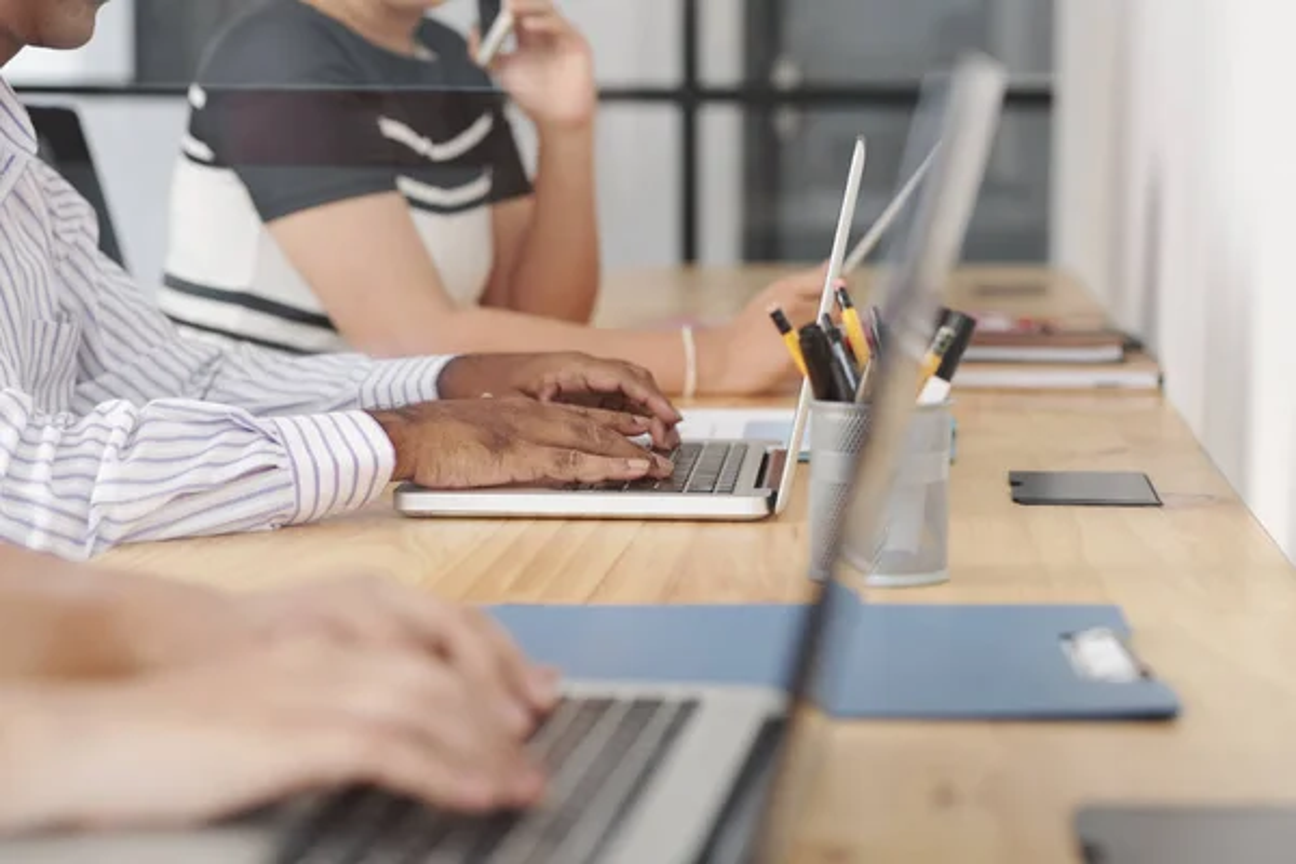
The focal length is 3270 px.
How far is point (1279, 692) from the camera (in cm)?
150.9
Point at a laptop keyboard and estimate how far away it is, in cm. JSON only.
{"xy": [692, 471], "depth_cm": 203.5}
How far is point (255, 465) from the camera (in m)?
1.896
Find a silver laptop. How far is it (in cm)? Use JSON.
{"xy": [694, 463], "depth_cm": 207.3}
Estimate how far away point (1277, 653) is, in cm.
157.0
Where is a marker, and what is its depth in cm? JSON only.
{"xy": [854, 325], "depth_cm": 178.0}
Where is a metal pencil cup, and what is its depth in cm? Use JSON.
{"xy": [903, 508], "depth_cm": 170.8}
